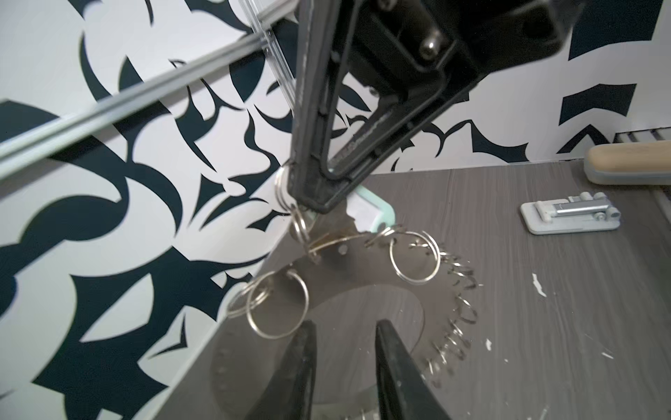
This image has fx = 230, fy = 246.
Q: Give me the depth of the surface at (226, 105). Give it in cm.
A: 57.1
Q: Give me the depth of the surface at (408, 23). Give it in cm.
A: 7.7
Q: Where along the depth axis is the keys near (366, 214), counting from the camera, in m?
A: 0.103
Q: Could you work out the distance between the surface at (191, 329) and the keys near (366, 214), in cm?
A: 57.4
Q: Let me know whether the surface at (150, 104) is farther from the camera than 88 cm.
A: No
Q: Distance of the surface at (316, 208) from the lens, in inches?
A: 3.4
